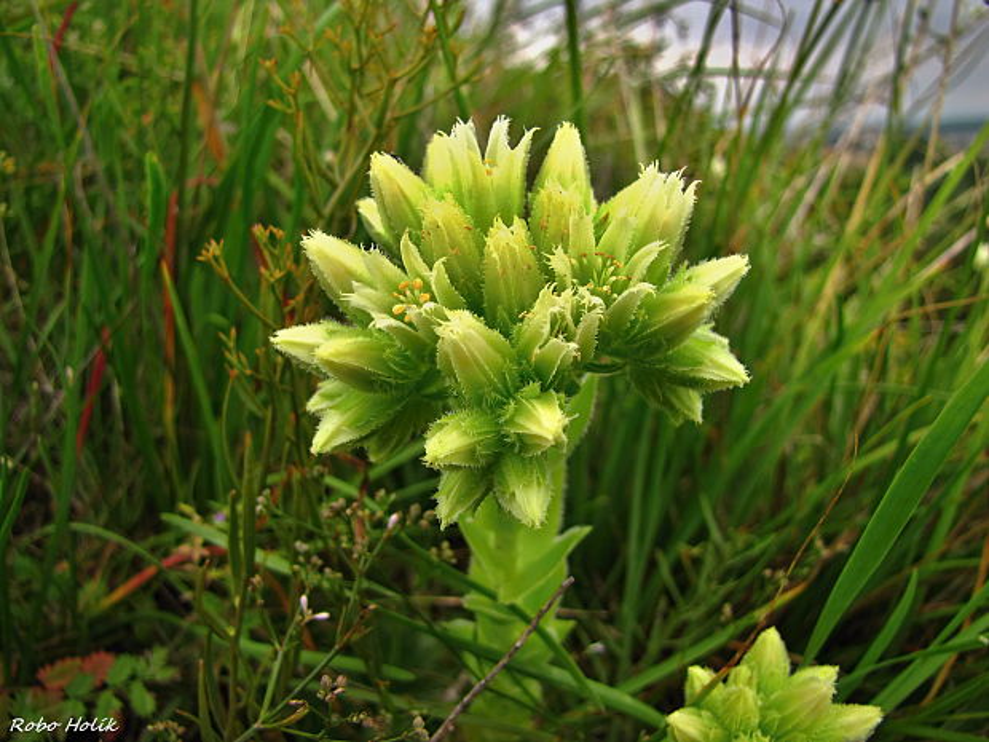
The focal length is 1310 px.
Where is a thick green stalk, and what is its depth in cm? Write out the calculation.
Position in the image: (516, 584)
Endpoints: (500, 738), (554, 453)
Size in the image = √((554 - 500)² + (738 - 453)²) = 290 px
Physical size ≈ 4.9 cm
Depth = focal length · physical size / size in the image = 1310 · 4.9 / 290 = 22.1 cm
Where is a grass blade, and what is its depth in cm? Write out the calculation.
Position in the image: (900, 505)
Endpoints: (804, 661), (986, 361)
Size in the image = √((986 - 804)² + (661 - 361)²) = 351 px
Physical size ≈ 5.0 cm
Depth = focal length · physical size / size in the image = 1310 · 5.0 / 351 = 18.7 cm
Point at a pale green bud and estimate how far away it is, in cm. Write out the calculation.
Position in the image: (509, 273)
Endpoints: (509, 331), (516, 219)
Size in the image = √((516 - 509)² + (331 - 219)²) = 112 px
Physical size ≈ 1.6 cm
Depth = focal length · physical size / size in the image = 1310 · 1.6 / 112 = 18.7 cm
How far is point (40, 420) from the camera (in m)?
0.241
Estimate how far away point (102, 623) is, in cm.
23.8
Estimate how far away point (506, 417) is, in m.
0.187
